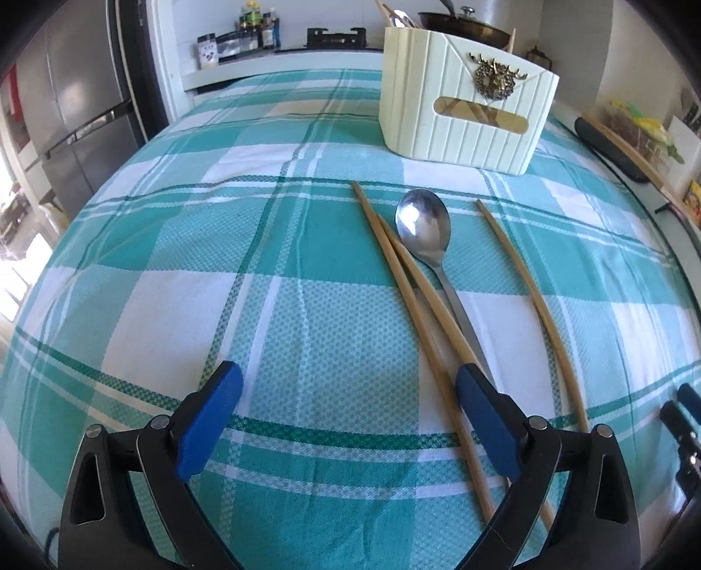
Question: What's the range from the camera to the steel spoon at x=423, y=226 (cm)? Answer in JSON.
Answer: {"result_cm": 14.7}

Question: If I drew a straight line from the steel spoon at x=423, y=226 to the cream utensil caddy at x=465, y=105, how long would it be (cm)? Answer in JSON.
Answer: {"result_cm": 13.4}

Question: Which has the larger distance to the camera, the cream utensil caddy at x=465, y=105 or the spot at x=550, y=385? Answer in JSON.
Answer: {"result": "cream utensil caddy at x=465, y=105"}

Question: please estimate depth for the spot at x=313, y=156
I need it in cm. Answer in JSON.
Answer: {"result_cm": 22.1}

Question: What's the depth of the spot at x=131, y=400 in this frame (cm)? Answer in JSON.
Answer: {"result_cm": 9.7}

